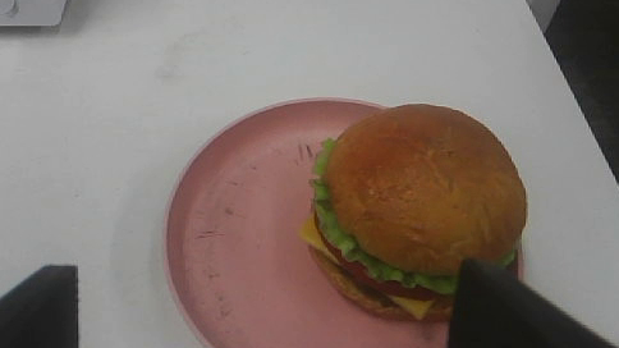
Follow the gripper's pointing line: does it get within 4.7 centimetres of the burger located at column 420, row 207? Nope
Please estimate how far the pink plate located at column 242, row 284 lies ahead of the gripper tips along its pointing axis. Use cm. No need to be exact. Don't use digits. Twenty-two centimetres
Along the gripper's pointing direction, how far is the fingertip plane from the burger located at column 420, row 207, in cm? No need to be exact. Don't use digits. Seventeen centimetres
